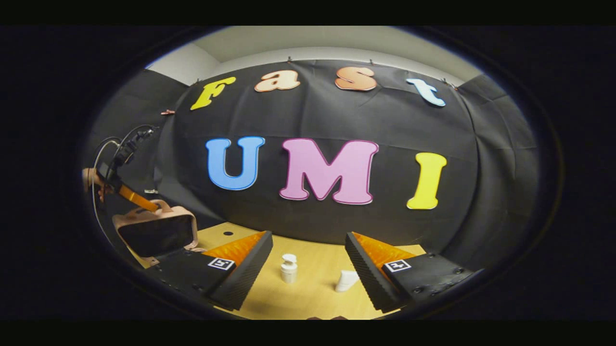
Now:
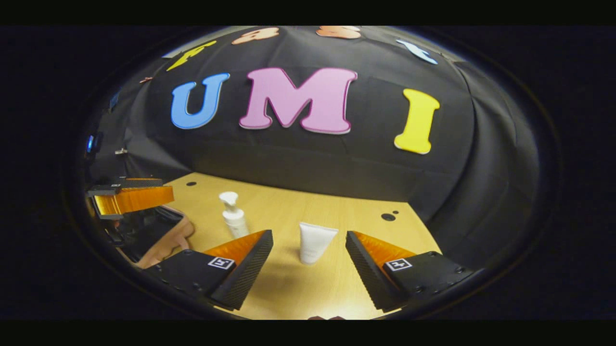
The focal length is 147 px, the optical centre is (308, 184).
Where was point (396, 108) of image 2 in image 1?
[409, 174]
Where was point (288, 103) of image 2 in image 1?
[321, 179]
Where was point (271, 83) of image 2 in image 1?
[305, 157]
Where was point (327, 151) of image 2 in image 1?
[354, 217]
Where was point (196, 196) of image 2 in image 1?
hidden
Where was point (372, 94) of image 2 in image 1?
[389, 166]
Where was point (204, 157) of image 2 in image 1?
[241, 213]
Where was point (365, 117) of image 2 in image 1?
[384, 187]
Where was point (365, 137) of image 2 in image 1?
[383, 203]
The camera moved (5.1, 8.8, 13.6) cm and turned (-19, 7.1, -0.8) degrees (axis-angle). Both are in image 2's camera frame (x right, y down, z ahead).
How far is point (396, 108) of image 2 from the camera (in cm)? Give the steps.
Match in image 1: (409, 174)
Lens distortion: too large to triangulate
Estimated depth ≈ 34.3 cm
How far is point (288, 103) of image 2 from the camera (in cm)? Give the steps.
Match in image 1: (321, 179)
Lens distortion: too large to triangulate
Estimated depth ≈ 39.1 cm
